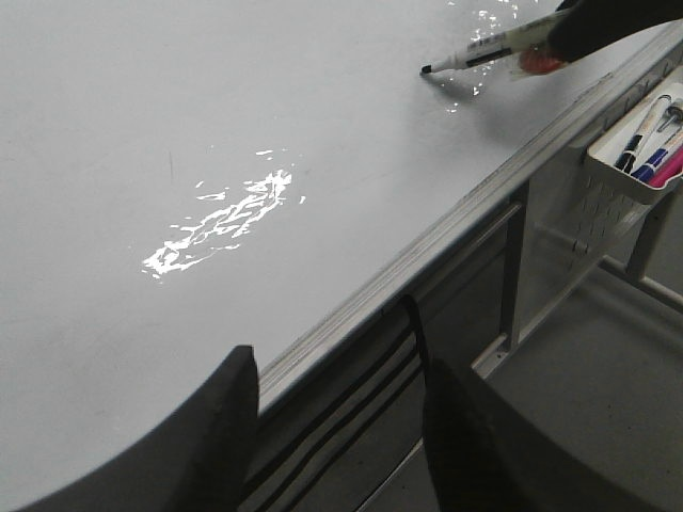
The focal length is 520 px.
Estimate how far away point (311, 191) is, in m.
0.322
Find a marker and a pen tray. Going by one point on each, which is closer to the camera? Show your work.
Marker: pixel (518, 40), depth ≈ 30.8 cm
Pen tray: pixel (605, 149), depth ≈ 56.8 cm
Comparison: 30.8 < 56.8
Answer: marker
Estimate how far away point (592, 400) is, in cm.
109.3
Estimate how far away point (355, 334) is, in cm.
33.9
